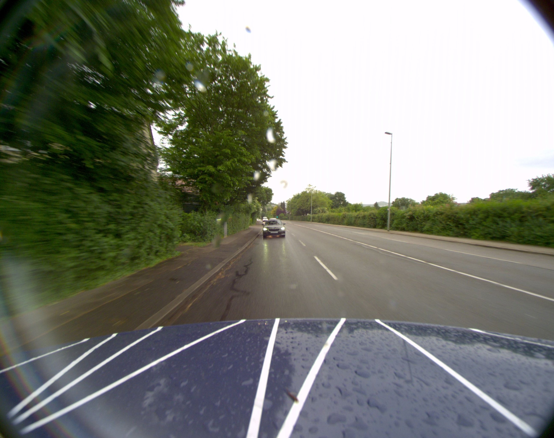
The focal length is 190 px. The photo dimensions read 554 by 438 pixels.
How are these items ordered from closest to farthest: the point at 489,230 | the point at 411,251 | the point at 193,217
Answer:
the point at 411,251 → the point at 193,217 → the point at 489,230

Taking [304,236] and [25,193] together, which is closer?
[25,193]

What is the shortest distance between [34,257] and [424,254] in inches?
469

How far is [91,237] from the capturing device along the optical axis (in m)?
3.95

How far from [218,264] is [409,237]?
15.8 meters

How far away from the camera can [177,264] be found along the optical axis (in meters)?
6.82

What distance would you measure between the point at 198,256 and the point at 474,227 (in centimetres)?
1738

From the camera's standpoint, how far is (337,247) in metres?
10.7

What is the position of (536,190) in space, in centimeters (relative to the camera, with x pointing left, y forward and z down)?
(-7037, 5304, -835)

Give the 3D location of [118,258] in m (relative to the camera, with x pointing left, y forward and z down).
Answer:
(3.72, 4.54, 0.88)

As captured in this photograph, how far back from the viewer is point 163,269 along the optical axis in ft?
19.9

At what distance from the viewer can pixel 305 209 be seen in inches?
2827

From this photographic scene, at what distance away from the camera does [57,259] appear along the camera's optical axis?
3309 millimetres

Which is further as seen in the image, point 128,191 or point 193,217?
point 193,217

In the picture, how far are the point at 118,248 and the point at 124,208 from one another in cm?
95

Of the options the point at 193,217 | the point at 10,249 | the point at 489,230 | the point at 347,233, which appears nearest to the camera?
the point at 10,249

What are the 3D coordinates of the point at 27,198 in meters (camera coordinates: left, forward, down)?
(3.95, 3.06, -0.35)

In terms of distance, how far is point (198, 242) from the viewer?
10605 millimetres

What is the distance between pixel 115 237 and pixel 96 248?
1.76 feet

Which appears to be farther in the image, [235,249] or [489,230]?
[489,230]

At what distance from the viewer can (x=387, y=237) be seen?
52.0 feet

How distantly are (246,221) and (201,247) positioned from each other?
15685 mm

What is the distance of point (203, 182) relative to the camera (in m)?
12.0
